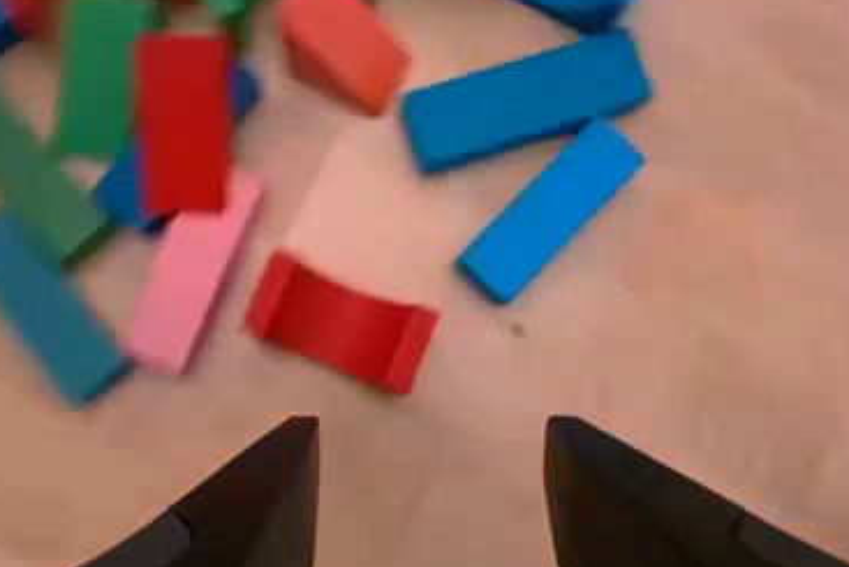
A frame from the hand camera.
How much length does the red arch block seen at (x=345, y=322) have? roughly 6.1 centimetres
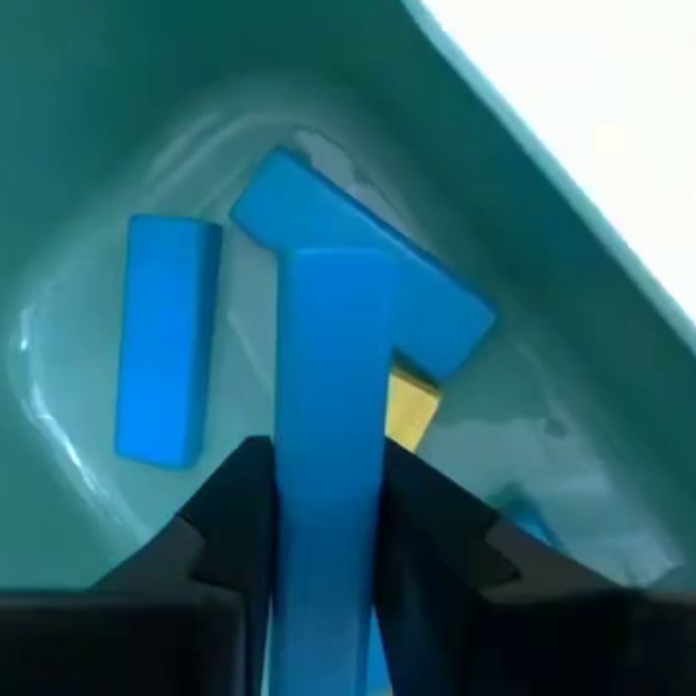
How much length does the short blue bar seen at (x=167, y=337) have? roughly 7.6 centimetres
